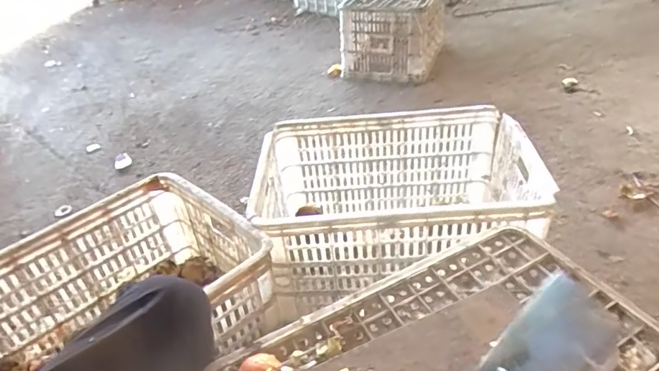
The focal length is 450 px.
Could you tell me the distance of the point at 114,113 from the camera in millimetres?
1266

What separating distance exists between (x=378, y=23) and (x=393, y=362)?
107.8cm

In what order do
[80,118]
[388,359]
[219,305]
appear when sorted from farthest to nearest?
[80,118]
[219,305]
[388,359]

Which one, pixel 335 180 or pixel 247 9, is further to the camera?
pixel 247 9

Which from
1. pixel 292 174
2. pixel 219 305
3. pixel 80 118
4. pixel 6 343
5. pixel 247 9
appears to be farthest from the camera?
pixel 80 118

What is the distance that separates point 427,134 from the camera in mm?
939

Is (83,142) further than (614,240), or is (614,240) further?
(83,142)

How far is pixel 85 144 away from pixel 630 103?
145.4 centimetres

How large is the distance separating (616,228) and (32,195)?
1.346 meters

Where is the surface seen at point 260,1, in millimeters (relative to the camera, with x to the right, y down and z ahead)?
(-170, -453, 1116)

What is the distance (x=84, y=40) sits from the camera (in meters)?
1.449

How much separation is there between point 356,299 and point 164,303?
0.747 feet

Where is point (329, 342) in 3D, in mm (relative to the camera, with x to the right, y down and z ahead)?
(0, 183, 530)

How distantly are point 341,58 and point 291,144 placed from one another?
0.578 m

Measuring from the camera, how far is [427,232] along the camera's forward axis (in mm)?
721

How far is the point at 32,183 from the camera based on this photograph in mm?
1126

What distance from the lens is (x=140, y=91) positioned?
129.0cm

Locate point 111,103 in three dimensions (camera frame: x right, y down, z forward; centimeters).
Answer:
(-60.1, -22.5, 125.2)

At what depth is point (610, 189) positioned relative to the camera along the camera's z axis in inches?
40.51

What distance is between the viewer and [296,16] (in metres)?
1.206

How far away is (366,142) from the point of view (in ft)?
3.060

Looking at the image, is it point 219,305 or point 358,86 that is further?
point 358,86

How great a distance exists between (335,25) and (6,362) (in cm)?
102.7
